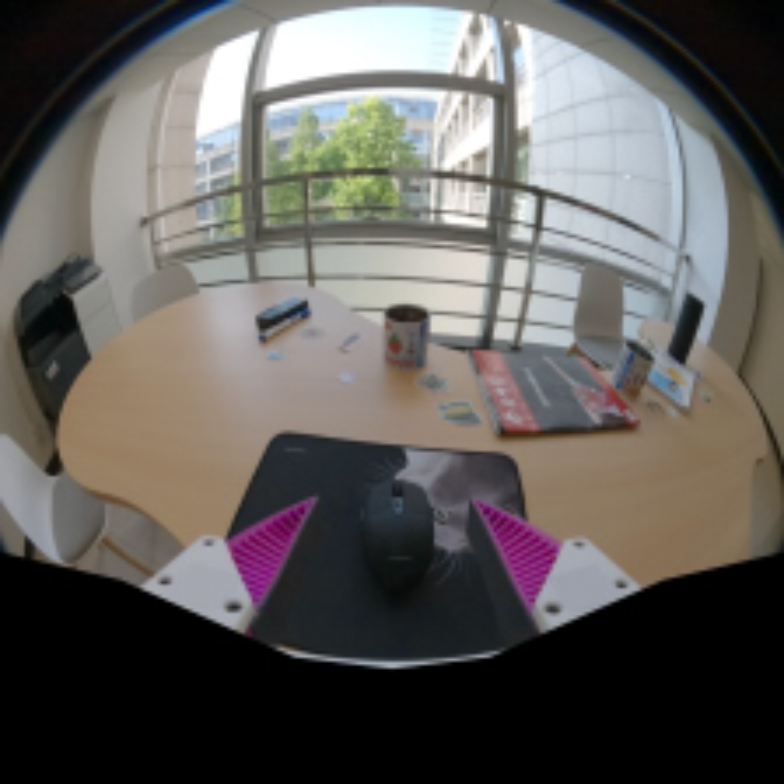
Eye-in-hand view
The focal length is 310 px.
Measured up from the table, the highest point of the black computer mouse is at 4 cm.
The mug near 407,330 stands 9 cm high.
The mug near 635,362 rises 9 cm from the table.
